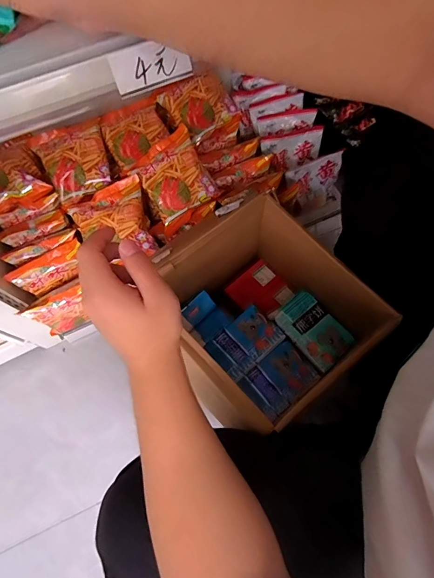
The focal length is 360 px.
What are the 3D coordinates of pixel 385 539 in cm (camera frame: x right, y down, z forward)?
(13.6, 20.2, 29.3)

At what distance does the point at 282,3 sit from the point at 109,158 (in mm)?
526

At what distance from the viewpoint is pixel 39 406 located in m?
0.816

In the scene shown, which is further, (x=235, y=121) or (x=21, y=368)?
(x=21, y=368)

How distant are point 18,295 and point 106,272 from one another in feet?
1.545

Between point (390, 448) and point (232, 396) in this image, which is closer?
point (390, 448)

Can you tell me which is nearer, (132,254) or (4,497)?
(132,254)

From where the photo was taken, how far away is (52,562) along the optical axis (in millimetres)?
715

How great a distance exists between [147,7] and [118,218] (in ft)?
1.291

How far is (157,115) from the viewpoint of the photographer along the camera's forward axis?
2.361ft

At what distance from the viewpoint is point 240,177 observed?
73.5 cm

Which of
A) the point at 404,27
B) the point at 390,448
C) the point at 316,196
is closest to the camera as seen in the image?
the point at 404,27

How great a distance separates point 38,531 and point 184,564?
2.020ft

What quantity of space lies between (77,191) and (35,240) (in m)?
0.121

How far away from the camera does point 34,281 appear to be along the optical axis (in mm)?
665

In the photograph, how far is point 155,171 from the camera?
0.653 meters

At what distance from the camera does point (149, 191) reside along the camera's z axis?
65.5 cm

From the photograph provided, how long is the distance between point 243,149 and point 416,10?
51.1 centimetres

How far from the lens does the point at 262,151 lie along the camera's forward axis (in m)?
0.774

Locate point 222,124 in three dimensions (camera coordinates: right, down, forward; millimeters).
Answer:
(11, -334, 736)

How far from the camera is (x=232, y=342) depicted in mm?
642

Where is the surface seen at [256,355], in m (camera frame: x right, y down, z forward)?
(0.068, 0.116, 0.630)

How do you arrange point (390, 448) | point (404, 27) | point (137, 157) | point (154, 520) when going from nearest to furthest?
point (404, 27) → point (154, 520) → point (390, 448) → point (137, 157)
